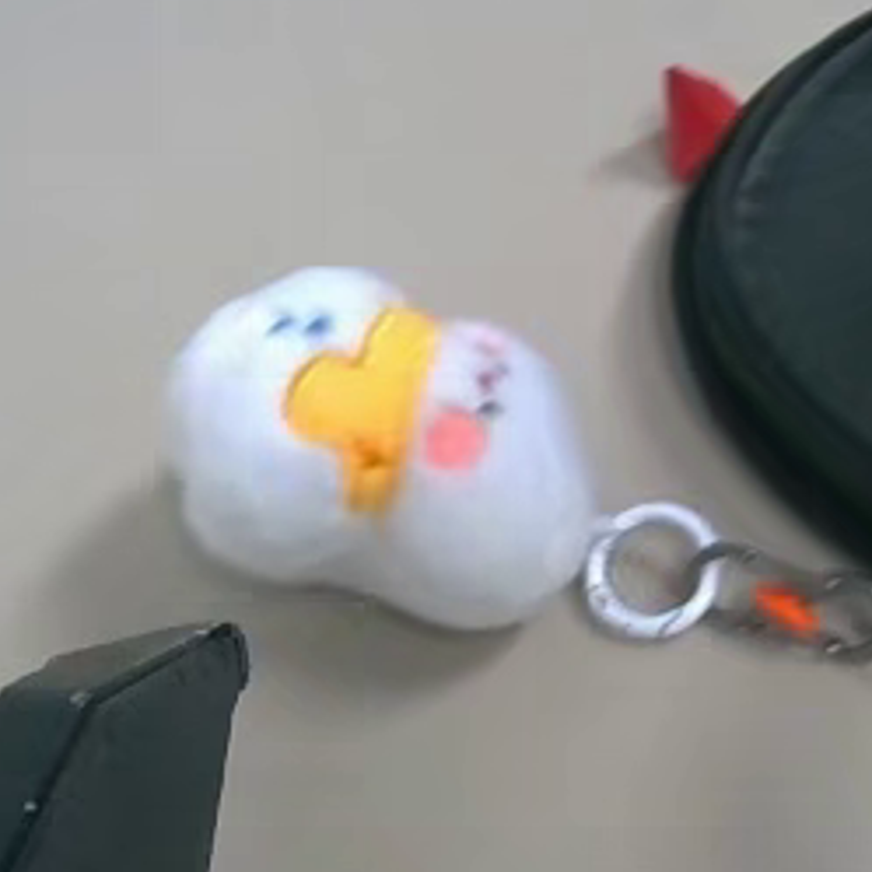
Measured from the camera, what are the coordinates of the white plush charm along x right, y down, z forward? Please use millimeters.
(-28, -15, 189)
